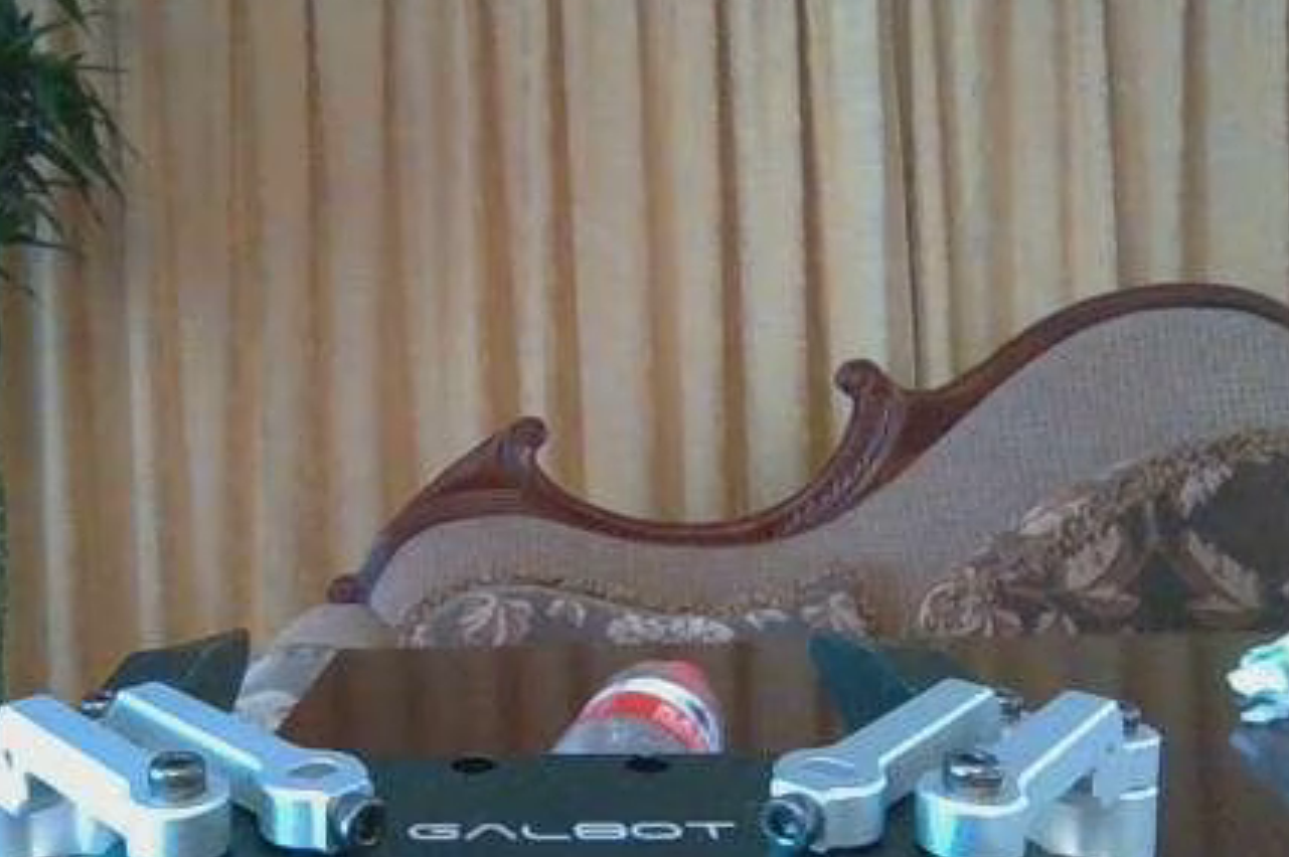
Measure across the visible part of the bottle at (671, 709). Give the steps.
Actual span ≈ 5.9 cm
Edge pixels: (584, 709), (719, 709)
Span in the image = 719 - 584 = 135 px
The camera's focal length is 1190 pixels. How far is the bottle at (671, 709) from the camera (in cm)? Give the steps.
Depth = focal length · actual span / span in the image = 1190 · 5.9 / 135 = 52.0 cm
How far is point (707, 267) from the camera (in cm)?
248.0
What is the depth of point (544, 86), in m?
2.50
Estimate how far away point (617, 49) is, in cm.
248.8
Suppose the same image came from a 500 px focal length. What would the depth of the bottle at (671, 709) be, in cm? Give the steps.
Depth = focal length · actual span / span in the image = 500 · 5.9 / 135 = 21.9 cm
